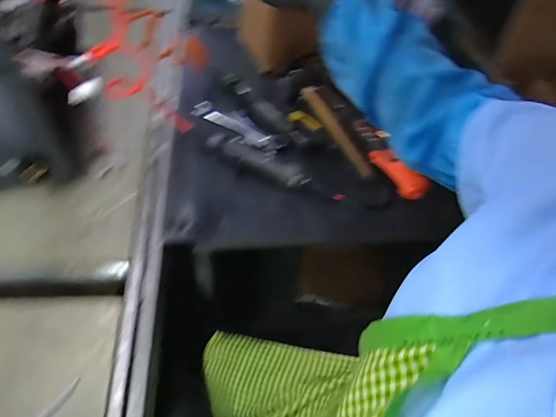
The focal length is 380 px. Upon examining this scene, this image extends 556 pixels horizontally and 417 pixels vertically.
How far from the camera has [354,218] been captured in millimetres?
619

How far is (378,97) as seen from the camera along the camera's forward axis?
1.448ft

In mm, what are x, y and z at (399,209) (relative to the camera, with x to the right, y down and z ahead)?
(204, 1, 629)

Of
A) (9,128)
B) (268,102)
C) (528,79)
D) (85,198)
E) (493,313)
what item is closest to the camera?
(493,313)

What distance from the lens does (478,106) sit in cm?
37.3

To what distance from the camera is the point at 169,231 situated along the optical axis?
0.58 metres

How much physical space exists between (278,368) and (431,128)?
43.4 cm

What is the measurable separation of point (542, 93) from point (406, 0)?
433mm

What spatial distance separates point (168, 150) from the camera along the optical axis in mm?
687

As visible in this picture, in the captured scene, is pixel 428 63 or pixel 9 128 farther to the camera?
pixel 9 128

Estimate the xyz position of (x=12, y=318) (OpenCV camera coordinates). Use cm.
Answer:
(-34.4, 14.2, 48.7)

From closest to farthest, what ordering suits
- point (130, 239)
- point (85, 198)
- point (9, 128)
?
point (9, 128)
point (130, 239)
point (85, 198)

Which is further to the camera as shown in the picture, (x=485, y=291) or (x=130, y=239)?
(x=130, y=239)

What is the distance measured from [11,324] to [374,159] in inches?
23.31

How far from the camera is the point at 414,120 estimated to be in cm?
45.0

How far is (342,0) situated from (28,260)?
0.54 m

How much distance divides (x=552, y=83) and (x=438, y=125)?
79.4 centimetres

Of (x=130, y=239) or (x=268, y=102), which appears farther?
(x=268, y=102)

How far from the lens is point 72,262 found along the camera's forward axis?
55.6cm

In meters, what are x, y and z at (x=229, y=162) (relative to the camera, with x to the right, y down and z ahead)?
(-0.085, -0.080, 0.655)

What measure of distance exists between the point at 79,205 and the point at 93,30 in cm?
39.2

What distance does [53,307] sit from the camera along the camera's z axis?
1.650 ft

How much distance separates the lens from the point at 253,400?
589mm
